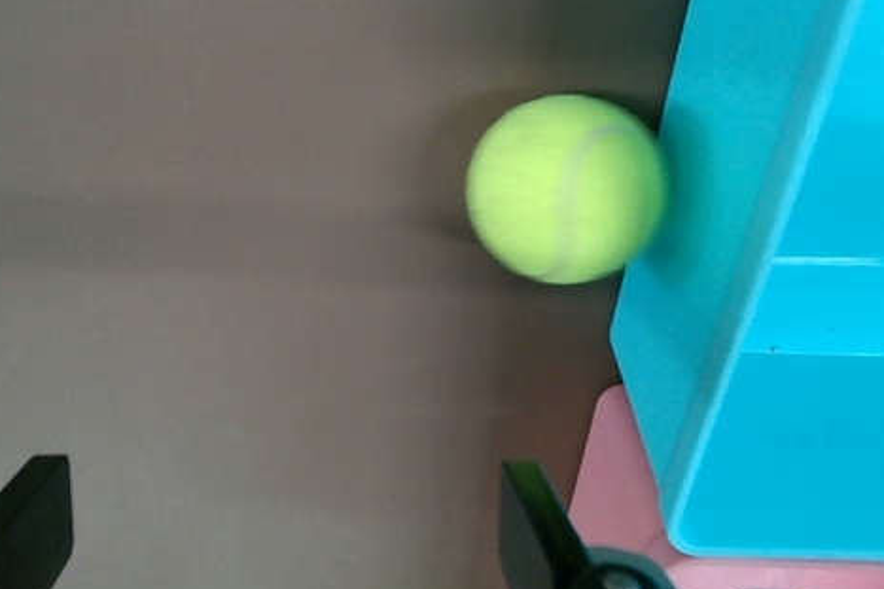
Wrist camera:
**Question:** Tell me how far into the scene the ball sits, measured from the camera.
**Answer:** 23.9 centimetres

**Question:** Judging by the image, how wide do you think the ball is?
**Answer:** 6.8 centimetres

